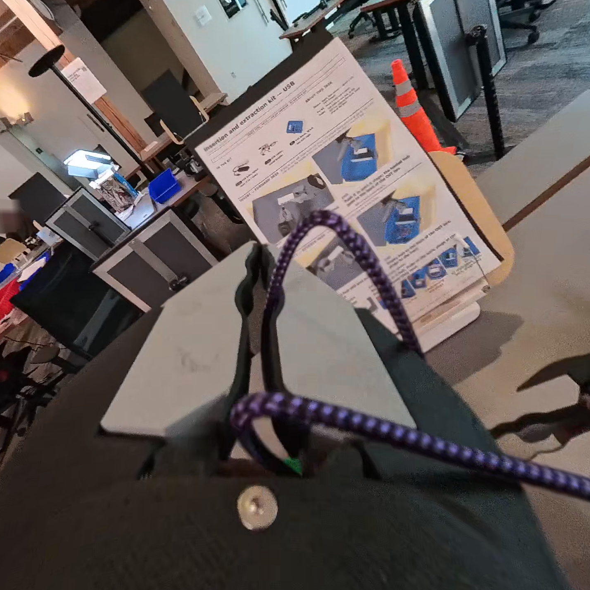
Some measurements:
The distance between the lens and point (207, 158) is 51.5cm.
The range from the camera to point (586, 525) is 44.1cm.
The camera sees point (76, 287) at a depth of 166.3cm.
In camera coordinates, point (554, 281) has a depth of 62.7cm.
